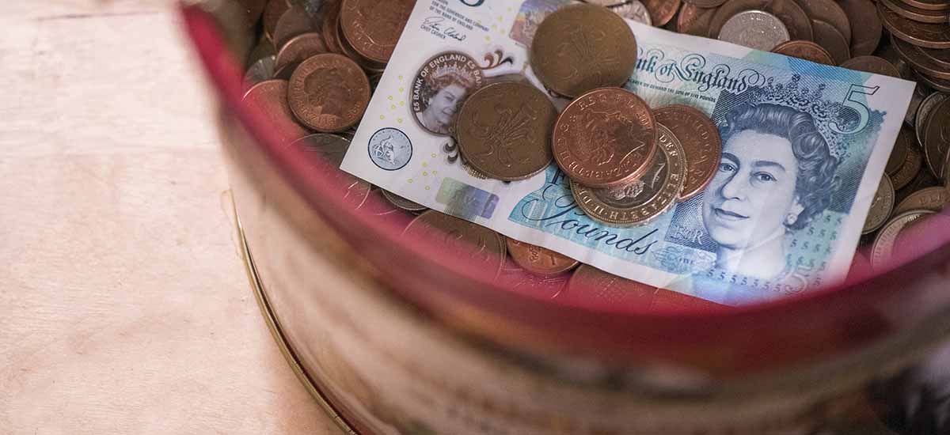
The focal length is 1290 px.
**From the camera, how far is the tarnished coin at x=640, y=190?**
31.6 cm

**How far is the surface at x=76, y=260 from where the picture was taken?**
32.5 cm

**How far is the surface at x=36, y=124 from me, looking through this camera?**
34.2 cm

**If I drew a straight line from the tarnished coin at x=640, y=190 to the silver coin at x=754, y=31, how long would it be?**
5.7 cm

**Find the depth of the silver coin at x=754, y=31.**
33.6 cm

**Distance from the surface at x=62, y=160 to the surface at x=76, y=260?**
3.0 cm

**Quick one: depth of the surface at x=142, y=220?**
32.9 cm

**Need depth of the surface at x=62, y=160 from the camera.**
33.8 cm

